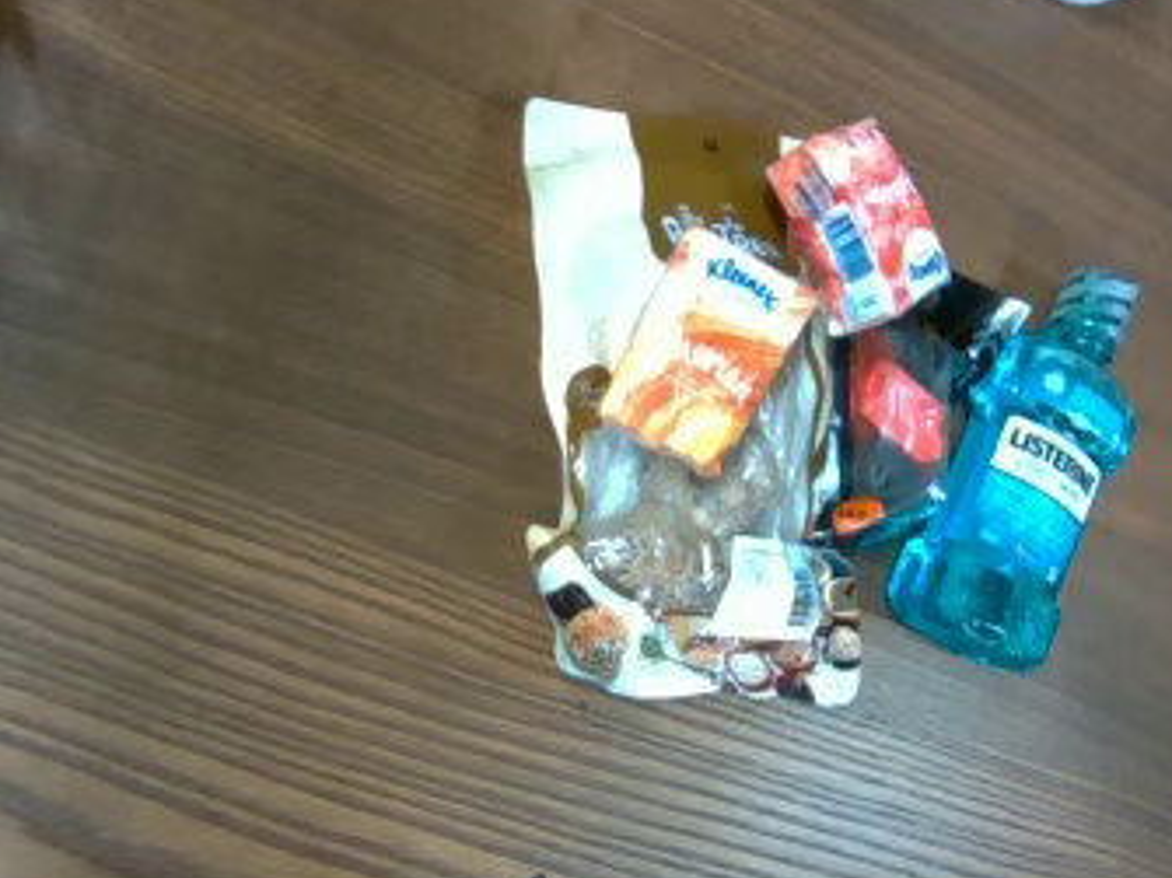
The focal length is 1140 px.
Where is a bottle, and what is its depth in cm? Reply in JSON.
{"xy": [977, 578], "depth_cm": 46.5}
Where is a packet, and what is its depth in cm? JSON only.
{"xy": [697, 599], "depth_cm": 43.0}
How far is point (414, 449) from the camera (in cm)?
42.0
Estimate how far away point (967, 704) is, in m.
0.508
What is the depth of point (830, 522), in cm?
45.2
